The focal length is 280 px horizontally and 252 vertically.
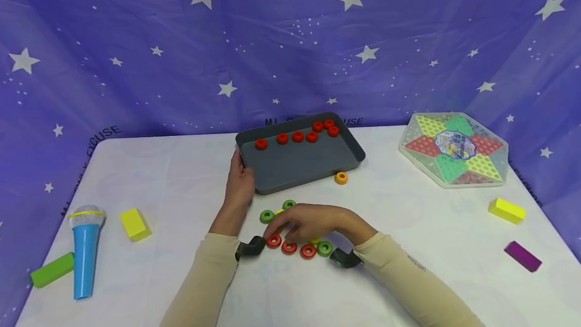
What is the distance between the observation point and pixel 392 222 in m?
0.563

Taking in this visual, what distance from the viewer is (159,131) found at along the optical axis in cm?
72.2

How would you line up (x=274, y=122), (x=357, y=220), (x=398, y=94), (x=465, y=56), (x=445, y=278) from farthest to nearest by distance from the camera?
(x=274, y=122) → (x=398, y=94) → (x=465, y=56) → (x=445, y=278) → (x=357, y=220)

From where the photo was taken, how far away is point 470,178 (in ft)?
2.028

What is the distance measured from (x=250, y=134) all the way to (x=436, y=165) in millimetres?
462

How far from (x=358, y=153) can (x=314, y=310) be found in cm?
36.3

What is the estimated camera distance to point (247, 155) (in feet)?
2.203

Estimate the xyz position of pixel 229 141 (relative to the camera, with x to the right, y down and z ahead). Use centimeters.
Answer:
(-14.9, -6.0, 69.6)

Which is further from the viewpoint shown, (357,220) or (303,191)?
(303,191)

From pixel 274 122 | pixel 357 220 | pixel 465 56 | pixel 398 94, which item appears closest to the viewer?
pixel 357 220

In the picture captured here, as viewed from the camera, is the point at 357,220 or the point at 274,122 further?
the point at 274,122

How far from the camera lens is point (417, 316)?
0.412m

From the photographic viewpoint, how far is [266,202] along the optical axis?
59.4cm

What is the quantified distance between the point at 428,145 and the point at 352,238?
1.268ft

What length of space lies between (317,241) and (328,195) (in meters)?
0.122

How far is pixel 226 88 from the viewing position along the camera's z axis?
61.8cm

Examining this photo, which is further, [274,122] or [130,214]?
[274,122]

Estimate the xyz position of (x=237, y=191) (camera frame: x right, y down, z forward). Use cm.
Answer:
(-9.6, 5.6, 51.7)

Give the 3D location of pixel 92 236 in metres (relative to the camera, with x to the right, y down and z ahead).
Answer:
(-0.354, 0.145, 0.538)

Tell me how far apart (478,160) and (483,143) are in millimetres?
74

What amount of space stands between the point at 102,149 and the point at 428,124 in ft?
2.657

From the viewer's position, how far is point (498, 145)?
0.680m

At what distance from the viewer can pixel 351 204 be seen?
0.590m
